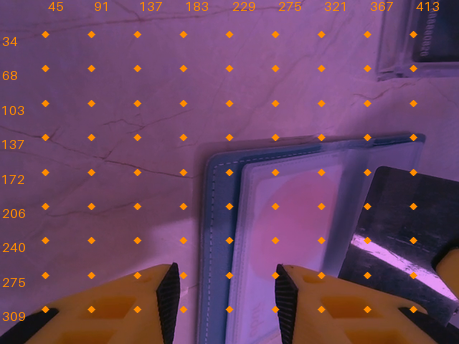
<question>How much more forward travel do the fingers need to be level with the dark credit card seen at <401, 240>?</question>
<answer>0.043 m</answer>
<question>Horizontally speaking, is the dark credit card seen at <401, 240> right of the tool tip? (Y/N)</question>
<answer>Y</answer>
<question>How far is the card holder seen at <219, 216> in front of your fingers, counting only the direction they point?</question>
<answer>0.023 m</answer>
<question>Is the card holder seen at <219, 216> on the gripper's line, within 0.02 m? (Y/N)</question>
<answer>Y</answer>
